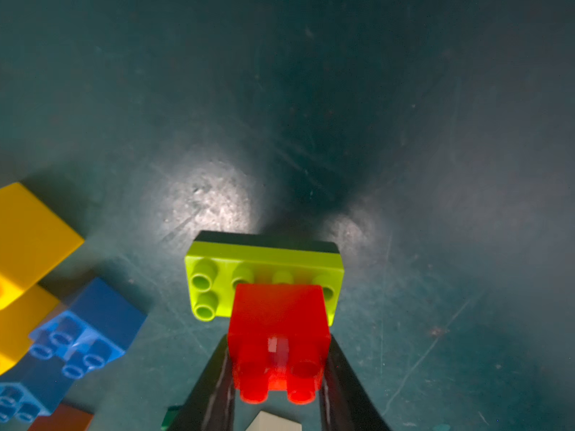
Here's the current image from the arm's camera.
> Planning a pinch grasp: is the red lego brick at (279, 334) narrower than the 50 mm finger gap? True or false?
true
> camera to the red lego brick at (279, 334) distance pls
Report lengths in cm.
6.8
